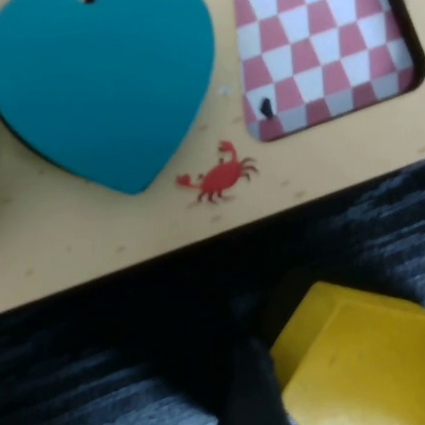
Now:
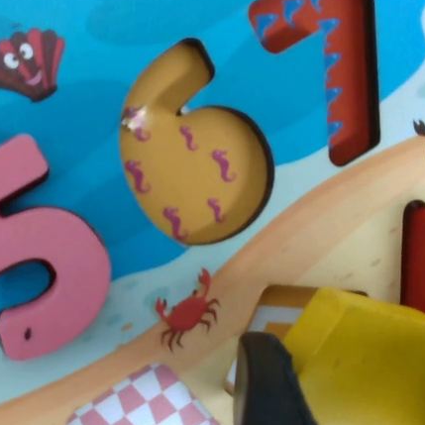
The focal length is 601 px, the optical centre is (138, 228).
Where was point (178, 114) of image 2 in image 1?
out of view
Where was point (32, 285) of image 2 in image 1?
out of view
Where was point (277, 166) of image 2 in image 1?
out of view
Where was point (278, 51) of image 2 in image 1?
out of view
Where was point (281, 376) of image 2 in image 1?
on the gripper
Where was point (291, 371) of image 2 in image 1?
on the gripper
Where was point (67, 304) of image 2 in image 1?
out of view
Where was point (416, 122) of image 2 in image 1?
out of view
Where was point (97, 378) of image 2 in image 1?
out of view
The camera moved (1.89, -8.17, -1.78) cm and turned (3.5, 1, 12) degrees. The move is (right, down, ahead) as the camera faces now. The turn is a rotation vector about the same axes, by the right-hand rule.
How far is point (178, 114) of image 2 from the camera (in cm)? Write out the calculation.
In image 1: out of view, so can't triangulate
Estimated depth ≈ 12.1 cm
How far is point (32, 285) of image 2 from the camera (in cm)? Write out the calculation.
In image 1: out of view, so can't triangulate
Estimated depth ≈ 11.6 cm
